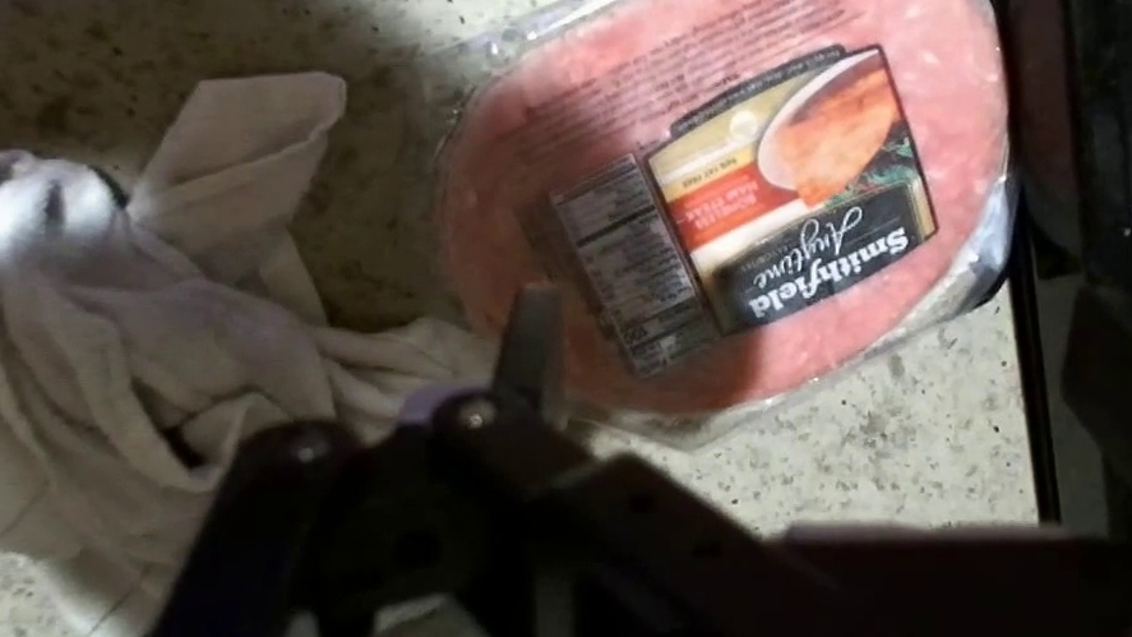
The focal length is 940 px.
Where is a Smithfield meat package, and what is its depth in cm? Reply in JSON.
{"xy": [725, 169], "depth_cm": 33.8}
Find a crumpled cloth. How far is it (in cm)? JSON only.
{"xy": [95, 304], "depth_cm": 26.0}
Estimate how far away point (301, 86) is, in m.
0.30
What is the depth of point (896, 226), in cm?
36.2
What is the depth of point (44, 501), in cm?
27.8
